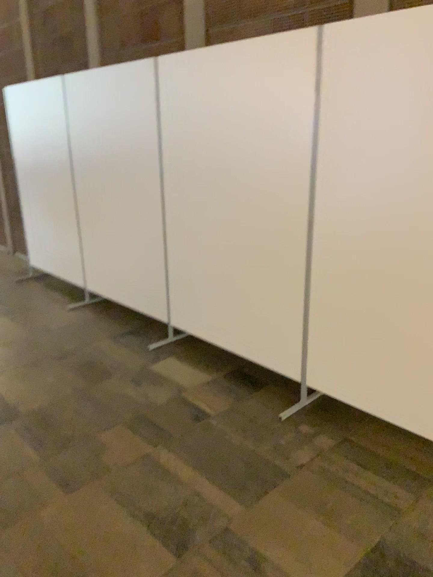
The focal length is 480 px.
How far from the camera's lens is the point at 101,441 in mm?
2461

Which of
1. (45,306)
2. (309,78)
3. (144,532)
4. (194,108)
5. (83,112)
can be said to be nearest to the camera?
(144,532)

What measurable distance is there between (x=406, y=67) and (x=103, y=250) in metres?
2.74

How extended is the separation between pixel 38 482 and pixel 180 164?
1.97m

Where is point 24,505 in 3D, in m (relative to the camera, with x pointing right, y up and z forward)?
(-0.82, -0.93, 2.06)

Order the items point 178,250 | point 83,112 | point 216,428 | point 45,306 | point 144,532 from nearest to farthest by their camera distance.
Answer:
point 144,532
point 216,428
point 178,250
point 83,112
point 45,306

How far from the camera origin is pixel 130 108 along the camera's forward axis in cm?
329

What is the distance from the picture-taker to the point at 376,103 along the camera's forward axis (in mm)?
2031

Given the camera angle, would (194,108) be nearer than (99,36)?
Yes

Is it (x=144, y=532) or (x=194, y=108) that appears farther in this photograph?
(x=194, y=108)

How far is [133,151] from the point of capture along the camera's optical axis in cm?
337

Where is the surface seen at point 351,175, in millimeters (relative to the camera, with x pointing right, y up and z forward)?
(609, 504, 2188)

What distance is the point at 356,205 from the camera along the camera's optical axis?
7.23 feet

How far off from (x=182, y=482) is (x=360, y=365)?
1.02 m

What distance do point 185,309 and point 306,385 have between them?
3.51 feet

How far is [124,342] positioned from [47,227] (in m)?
1.77

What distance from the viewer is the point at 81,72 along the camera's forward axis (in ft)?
12.1

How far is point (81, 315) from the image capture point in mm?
4141

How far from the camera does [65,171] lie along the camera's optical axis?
13.7 ft

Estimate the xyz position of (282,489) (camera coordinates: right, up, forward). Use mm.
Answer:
(284, -892, 2127)

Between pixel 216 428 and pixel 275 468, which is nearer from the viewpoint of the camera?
pixel 275 468

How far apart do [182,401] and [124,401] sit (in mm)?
344

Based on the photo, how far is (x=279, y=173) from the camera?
8.17 ft
